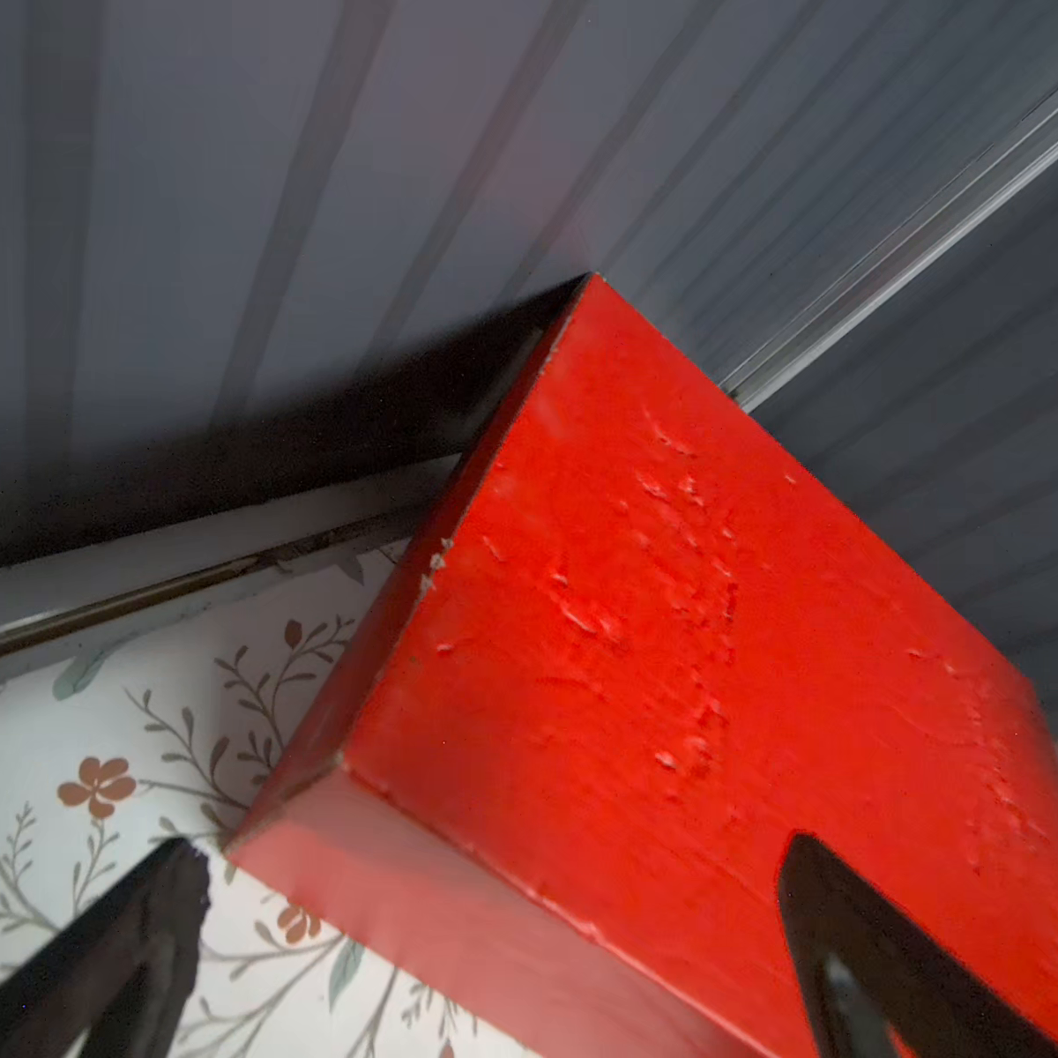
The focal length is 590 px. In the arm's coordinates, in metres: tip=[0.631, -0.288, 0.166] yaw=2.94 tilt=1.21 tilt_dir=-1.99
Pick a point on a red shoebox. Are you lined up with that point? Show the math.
Red shoebox: at (653, 670)
Where the gripper would land if lowered vertically: (264, 952)
Gap right in the image ~ 0.070 m
Gap up in the image ~ 0.058 m
Image right, in the arm's axes = (cos(yaw), sin(yaw)) = (cos(2.94), sin(2.94)) = (-0.980, 0.200)
Image up, in the arm's axes = (-sin(yaw), cos(yaw)) = (-0.200, -0.980)
Move = gap right * image right + gap up * image up = 0.070 * (-0.980, 0.200) + 0.058 * (-0.200, -0.980) = (-0.080, -0.043) m
New position = tip + move = (0.631, -0.288) + (-0.080, -0.043) = (0.551, -0.331) m
Length of the move = sqrt((-0.080)**2 + (-0.043)**2) = 0.091 m
Lined up (within 0.02 m)? 0.091 >= 0.02, so no
